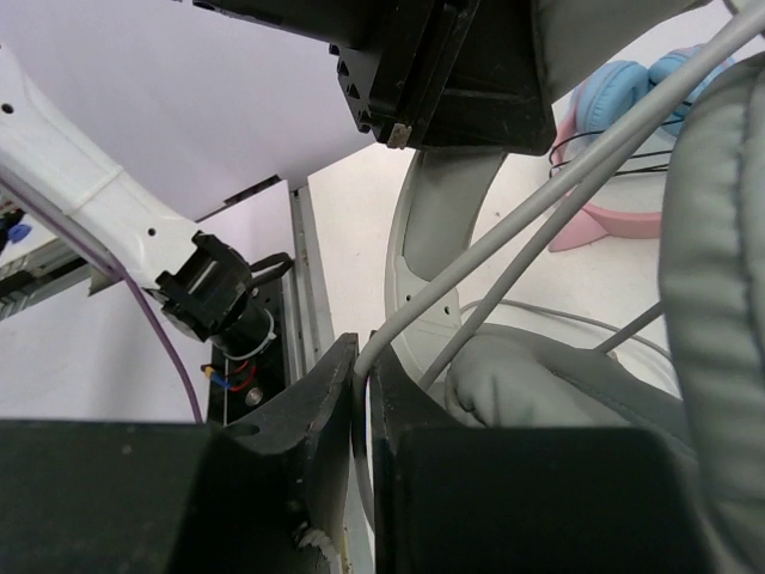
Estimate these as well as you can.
What side-to-side motion aligns the claw with the ear cup located at (614,89), in mm? Count right as positive.
226
